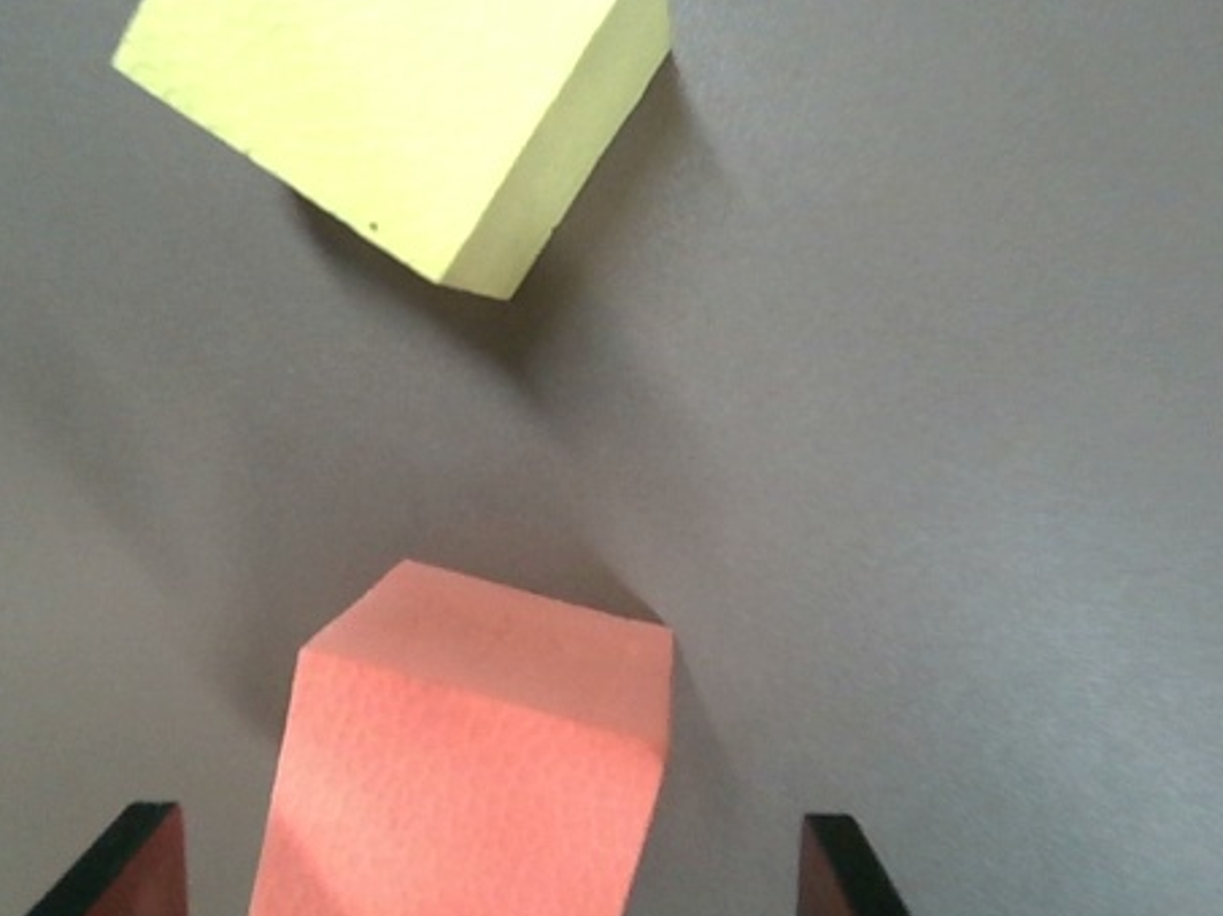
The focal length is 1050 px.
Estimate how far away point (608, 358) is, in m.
0.216
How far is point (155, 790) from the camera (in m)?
0.240
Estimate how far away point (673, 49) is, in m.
0.206
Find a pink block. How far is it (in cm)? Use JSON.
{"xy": [471, 771], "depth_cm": 16.7}
